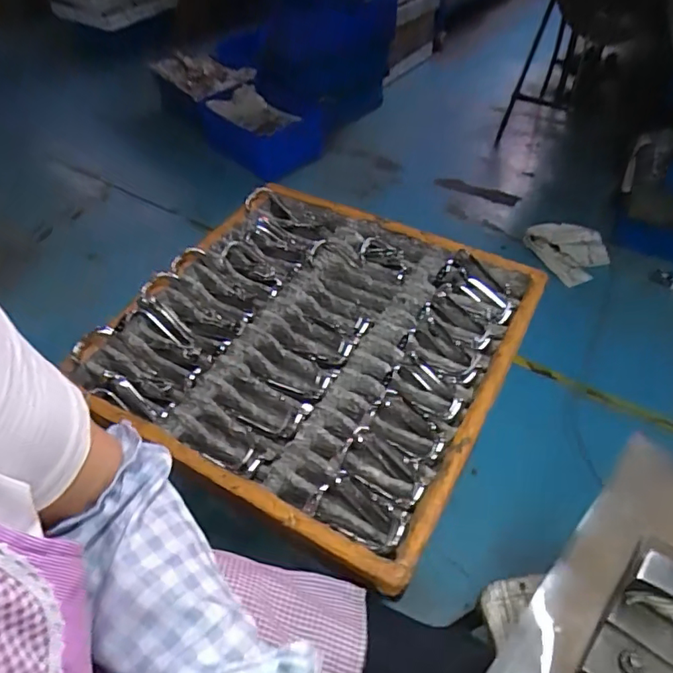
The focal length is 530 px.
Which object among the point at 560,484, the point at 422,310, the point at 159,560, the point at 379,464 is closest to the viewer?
the point at 159,560

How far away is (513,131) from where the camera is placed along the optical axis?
8.451 feet

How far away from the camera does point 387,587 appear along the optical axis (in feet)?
1.817

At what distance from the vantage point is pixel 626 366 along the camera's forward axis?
172.8 cm

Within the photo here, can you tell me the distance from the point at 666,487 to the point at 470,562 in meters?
0.835

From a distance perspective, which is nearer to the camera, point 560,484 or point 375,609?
point 375,609

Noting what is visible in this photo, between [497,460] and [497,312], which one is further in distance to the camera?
[497,460]

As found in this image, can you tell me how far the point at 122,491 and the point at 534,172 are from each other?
2.525m

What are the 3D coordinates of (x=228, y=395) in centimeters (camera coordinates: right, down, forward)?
(-15.2, 8.3, 73.9)

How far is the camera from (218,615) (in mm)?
334

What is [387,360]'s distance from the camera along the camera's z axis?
0.773 meters

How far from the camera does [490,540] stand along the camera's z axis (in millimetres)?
1266

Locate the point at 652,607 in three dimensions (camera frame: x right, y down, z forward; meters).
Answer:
(0.238, 0.204, 0.397)

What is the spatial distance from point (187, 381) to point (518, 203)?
6.159 feet

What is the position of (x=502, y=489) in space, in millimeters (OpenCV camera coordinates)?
(426, 393, 1351)

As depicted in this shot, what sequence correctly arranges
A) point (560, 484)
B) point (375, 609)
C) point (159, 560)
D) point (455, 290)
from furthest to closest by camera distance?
point (560, 484)
point (455, 290)
point (375, 609)
point (159, 560)

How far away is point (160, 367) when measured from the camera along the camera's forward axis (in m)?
0.784

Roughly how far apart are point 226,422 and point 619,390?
146.8cm

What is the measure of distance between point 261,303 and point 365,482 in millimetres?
348

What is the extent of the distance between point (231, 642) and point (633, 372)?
1724 millimetres

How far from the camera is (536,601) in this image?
1.431ft

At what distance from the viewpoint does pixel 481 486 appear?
137.1cm

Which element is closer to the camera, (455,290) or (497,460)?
(455,290)
